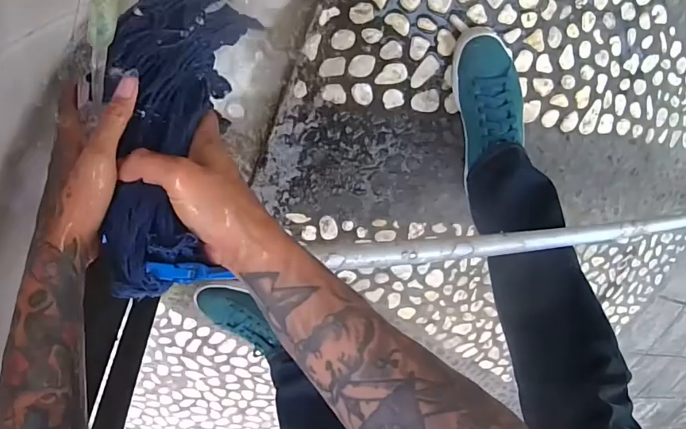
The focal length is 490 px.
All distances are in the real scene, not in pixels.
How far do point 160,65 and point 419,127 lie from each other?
442 mm

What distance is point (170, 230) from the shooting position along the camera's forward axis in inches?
12.45

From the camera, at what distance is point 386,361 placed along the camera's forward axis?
0.956ft

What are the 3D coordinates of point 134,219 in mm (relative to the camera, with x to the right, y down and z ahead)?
(-144, 5, 316)

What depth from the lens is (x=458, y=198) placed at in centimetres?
80.7

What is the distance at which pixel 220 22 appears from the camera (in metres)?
0.442

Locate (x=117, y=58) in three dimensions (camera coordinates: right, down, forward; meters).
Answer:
(-0.187, -0.130, 0.360)

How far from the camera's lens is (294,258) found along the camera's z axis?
32.1 cm

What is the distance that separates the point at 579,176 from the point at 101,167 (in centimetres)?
77.8

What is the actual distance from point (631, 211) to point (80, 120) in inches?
37.06

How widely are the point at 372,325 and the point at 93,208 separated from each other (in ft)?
0.685

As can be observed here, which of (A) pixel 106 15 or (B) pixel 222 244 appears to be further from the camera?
(B) pixel 222 244

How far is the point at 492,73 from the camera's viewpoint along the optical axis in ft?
2.111

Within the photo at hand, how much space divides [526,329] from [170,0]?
0.543 meters

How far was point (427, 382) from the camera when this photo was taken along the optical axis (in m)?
0.282

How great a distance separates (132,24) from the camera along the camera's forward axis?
1.244 ft

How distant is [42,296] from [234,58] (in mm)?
502

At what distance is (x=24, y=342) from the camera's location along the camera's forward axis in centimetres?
25.6

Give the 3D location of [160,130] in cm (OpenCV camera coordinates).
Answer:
(-13.9, -6.4, 35.1)
